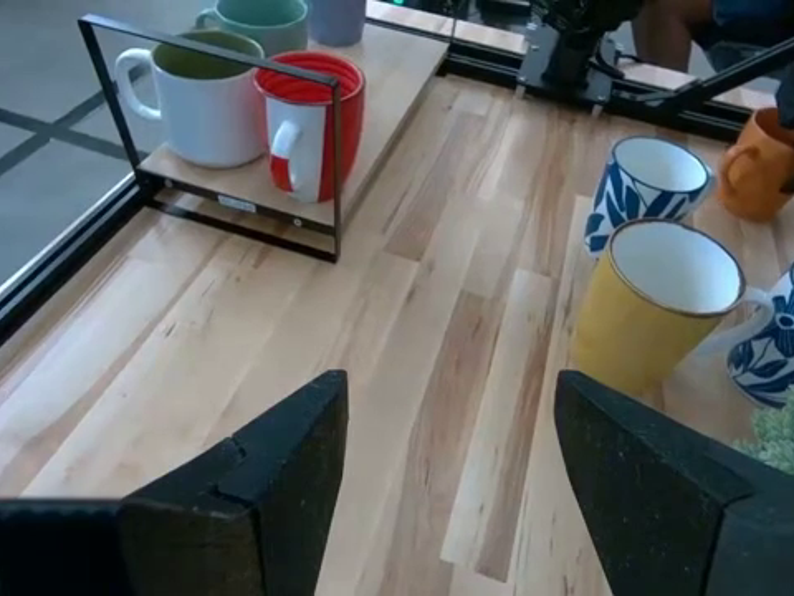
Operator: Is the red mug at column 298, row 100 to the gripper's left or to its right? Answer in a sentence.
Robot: The answer is left.
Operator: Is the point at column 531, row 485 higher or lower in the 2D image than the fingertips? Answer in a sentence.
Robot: In the 2D image, the point at column 531, row 485 appears lower than the fingertips.
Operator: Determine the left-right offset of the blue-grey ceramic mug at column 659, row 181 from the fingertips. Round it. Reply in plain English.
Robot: Roughly 0.21 m right for the blue-grey ceramic mug at column 659, row 181.
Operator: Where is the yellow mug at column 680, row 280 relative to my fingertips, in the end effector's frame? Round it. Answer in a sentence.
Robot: The fingertips will meet the yellow mug at column 680, row 280 after a gripper-frame move of 0.19 m right, 0.06 m down and 0.28 m forward.
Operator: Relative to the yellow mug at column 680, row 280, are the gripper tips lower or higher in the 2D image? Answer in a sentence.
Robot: In the 2D image, the gripper tips appear lower than the yellow mug at column 680, row 280.
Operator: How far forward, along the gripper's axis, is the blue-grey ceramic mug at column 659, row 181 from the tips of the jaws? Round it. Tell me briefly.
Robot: Approximately 0.39 m.
